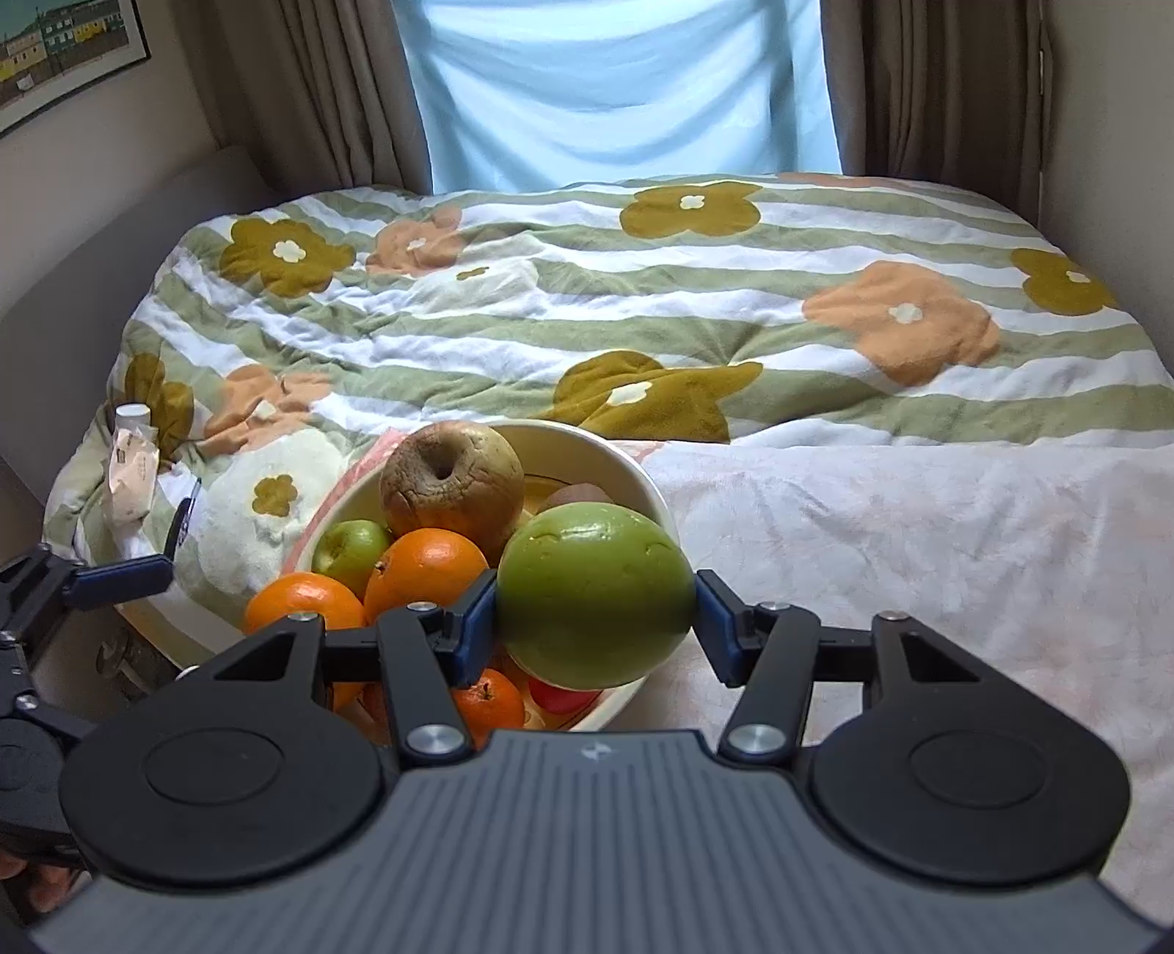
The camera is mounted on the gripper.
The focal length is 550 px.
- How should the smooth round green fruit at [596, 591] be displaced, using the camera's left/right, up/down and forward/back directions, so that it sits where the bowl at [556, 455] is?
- 2.0 cm left, 2.8 cm up and 17.7 cm forward
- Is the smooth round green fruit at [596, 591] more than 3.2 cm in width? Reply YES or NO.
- YES
